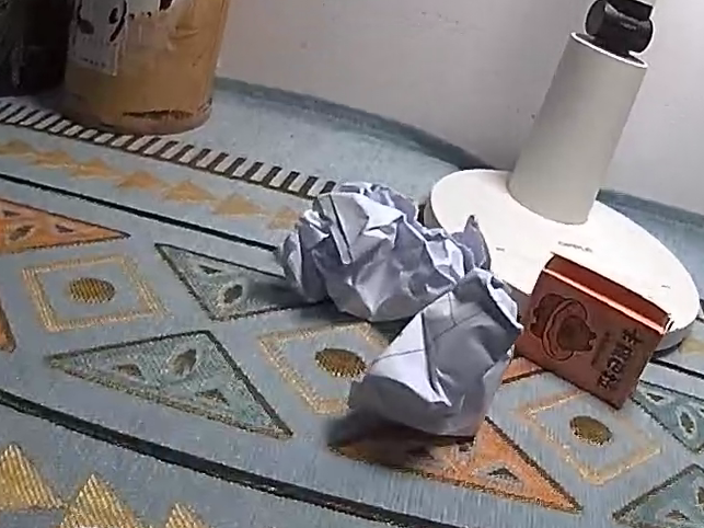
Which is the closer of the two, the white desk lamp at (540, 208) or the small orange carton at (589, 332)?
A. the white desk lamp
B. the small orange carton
B
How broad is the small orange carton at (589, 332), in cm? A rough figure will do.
5 cm
